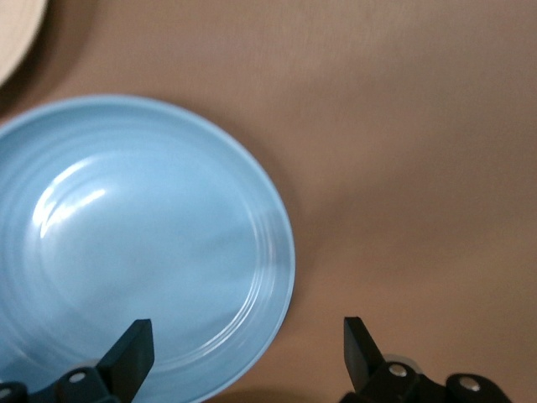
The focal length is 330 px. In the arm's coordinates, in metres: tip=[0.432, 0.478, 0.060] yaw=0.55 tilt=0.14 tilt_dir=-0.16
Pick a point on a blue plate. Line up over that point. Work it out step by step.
Blue plate: at (138, 214)
Spot straight below the gripper: (244, 276)
Offset right in the image: about -0.065 m
Offset up in the image: about 0.045 m
Image right, in the arm's axes = (cos(yaw), sin(yaw)) = (cos(0.55), sin(0.55)) = (0.853, 0.523)
Image up, in the arm's axes = (-sin(yaw), cos(yaw)) = (-0.523, 0.853)
Move = offset right * image right + offset up * image up = -0.065 * (0.853, 0.523) + 0.045 * (-0.523, 0.853) = (-0.079, 0.004) m
Target = tip + move = (0.432, 0.478) + (-0.079, 0.004) = (0.353, 0.482) m
Length of the move = sqrt((-0.079)^2 + 0.004^2) = 0.079 m
Lined up to begin with (within 0.02 m)? 0.079 >= 0.02, so no
